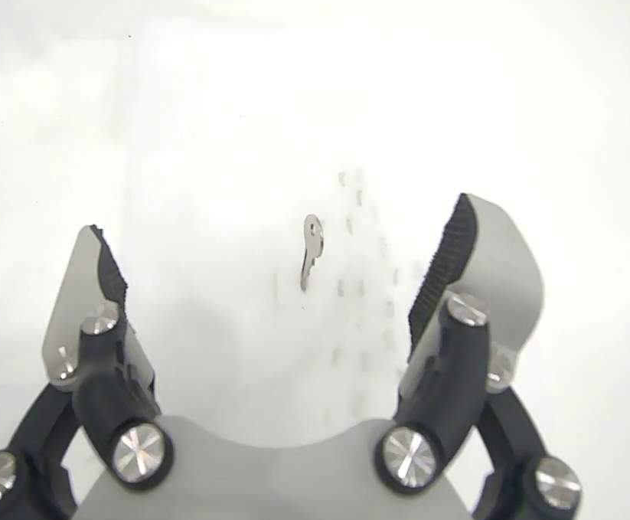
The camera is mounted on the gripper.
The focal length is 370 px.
- How far away from the viewer does the surface at [286, 135] sit?
(a) 7.0 inches
(b) 4.0 inches
- (a)
- Find the depth of the key at pixel [308, 250].
(a) 29.0 inches
(b) 6.7 inches
(c) 60.4 inches
(d) 13.9 inches
- (b)
- Say the depth of the surface at [494, 65].
(a) 16.7 inches
(b) 32.0 inches
(c) 8.7 inches
(d) 61.2 inches
- (c)
